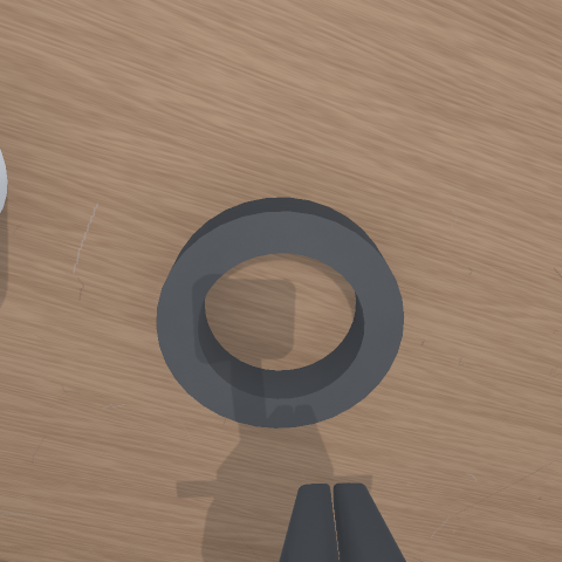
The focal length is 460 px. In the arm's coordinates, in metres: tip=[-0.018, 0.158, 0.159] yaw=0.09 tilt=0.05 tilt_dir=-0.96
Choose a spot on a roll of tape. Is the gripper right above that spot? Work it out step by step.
Roll of tape: pixel (279, 388)
Where the gripper would land: (302, 288)
Gap right in the picture: about -0.012 m
Gap up in the picture: about -0.048 m
Picture right, in the arm's axes = (cos(yaw), sin(yaw)) = (cos(0.09), sin(0.09)) = (0.996, 0.090)
Picture up, in the arm's axes = (-sin(yaw), cos(yaw)) = (-0.090, 0.996)
Move = gap right * picture right + gap up * picture up = -0.012 * (0.996, 0.090) + (-0.048) * (-0.090, 0.996) = (-0.008, -0.049) m
Goal = tip + move = (-0.018, 0.158) + (-0.008, -0.049) = (-0.026, 0.109) m
Length of the move = sqrt((-0.008)^2 + (-0.049)^2) = 0.050 m
Lined up (within 0.02 m)? 0.050 >= 0.02, so no
